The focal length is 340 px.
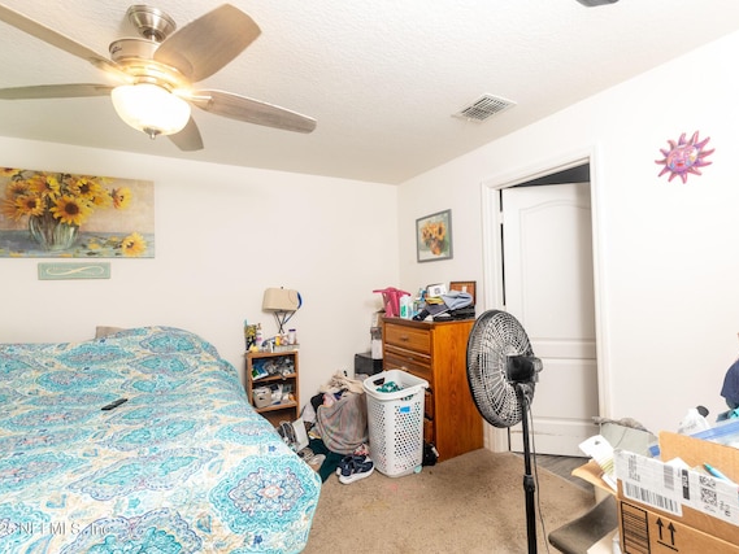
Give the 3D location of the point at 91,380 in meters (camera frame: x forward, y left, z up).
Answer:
(1.96, 1.53, -0.57)

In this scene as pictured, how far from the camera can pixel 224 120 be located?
2.12 metres

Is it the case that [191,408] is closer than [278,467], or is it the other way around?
[278,467]

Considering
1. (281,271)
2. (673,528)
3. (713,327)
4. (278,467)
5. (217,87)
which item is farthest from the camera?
(281,271)

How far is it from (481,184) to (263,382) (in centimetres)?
231

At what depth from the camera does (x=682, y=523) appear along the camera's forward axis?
57 cm

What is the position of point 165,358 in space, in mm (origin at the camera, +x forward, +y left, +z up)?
(2183, 1255, -505)

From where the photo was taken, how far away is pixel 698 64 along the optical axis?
1.45m

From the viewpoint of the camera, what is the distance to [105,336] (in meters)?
2.32

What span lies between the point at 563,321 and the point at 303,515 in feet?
6.59

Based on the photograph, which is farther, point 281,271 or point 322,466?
point 281,271

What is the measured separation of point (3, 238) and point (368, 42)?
8.56ft

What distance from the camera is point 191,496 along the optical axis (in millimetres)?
1008

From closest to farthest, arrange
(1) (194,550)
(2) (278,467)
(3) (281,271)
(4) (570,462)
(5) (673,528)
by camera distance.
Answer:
(5) (673,528), (1) (194,550), (2) (278,467), (4) (570,462), (3) (281,271)

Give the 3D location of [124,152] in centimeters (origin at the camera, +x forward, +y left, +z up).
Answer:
(260, 179, 92)

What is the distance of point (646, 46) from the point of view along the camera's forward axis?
4.72 ft

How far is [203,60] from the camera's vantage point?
1.14 meters

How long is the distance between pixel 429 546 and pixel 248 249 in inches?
94.6

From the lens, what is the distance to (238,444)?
1200 mm

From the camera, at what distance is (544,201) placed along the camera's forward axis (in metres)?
2.37

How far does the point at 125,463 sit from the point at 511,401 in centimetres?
132

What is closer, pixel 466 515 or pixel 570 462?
pixel 466 515

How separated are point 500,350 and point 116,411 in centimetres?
171
